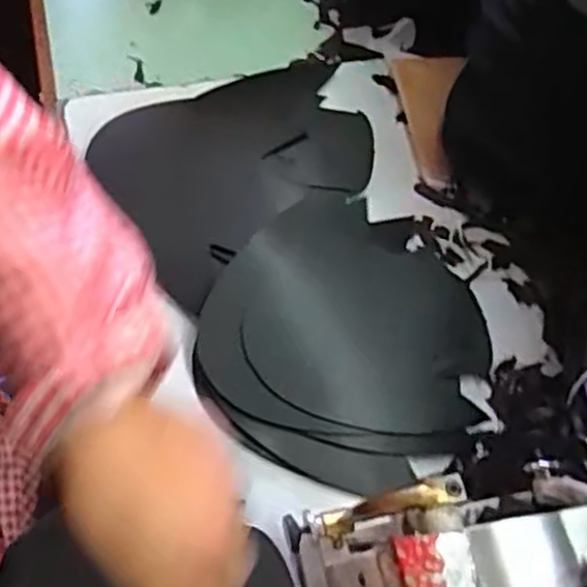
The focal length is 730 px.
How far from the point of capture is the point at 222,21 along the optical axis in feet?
2.351

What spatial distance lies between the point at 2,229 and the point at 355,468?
324 millimetres

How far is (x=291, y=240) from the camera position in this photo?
0.616 meters

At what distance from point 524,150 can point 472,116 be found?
49 mm

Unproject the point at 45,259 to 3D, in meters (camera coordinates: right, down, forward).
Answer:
(-0.118, -0.016, 0.331)

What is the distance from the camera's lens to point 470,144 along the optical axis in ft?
2.018

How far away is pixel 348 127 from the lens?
66.9cm

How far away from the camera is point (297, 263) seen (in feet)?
1.995

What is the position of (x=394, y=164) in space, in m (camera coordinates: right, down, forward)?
(0.087, -0.116, 0.659)

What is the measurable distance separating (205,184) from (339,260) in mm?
131

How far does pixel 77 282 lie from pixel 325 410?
256 millimetres

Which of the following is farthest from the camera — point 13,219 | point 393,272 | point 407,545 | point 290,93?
point 290,93

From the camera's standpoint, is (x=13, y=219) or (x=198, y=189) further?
(x=198, y=189)

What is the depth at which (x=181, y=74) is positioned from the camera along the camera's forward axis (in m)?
0.667

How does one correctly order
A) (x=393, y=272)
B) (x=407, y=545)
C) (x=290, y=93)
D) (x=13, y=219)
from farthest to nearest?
(x=290, y=93) → (x=393, y=272) → (x=407, y=545) → (x=13, y=219)

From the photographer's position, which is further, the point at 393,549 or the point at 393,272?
the point at 393,272

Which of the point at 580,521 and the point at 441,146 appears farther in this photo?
the point at 441,146

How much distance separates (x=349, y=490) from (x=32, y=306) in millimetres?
303

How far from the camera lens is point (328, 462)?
1.784ft

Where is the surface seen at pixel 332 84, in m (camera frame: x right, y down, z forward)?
(0.035, -0.199, 0.690)

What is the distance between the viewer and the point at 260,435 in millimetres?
540

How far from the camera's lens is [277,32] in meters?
0.717

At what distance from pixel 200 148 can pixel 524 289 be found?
0.975 feet
